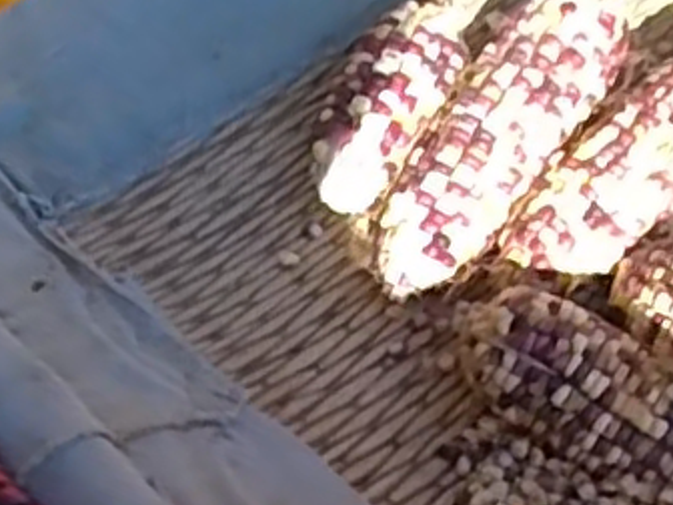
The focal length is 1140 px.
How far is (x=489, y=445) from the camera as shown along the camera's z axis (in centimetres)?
42.8

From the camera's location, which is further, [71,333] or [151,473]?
[71,333]

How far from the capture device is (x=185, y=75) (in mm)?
505

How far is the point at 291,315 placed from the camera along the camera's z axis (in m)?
0.460

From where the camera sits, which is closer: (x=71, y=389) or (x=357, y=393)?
(x=71, y=389)

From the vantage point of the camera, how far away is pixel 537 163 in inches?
18.06

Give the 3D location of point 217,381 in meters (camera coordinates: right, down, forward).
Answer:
(-0.044, 0.048, 0.421)

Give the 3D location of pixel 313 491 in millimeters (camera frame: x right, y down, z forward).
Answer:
(-8, 83, 390)

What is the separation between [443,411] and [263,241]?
10.4 cm

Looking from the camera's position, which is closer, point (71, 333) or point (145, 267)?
point (71, 333)

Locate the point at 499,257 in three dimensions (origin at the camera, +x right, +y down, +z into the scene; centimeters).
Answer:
(6.4, 0.2, 44.9)

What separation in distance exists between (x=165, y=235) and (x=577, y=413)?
0.594ft

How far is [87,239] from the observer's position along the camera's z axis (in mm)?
457

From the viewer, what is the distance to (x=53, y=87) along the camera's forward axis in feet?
1.598

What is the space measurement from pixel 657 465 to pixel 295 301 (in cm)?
15.6

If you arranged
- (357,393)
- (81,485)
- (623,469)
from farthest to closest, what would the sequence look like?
1. (357,393)
2. (623,469)
3. (81,485)

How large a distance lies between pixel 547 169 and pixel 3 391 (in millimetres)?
226

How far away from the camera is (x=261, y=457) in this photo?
0.395 metres

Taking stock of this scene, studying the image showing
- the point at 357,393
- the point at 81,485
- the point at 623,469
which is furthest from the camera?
the point at 357,393

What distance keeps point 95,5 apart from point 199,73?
54 mm

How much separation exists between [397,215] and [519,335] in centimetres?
7.4

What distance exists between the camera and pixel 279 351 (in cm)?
44.7

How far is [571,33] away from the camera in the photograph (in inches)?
18.58
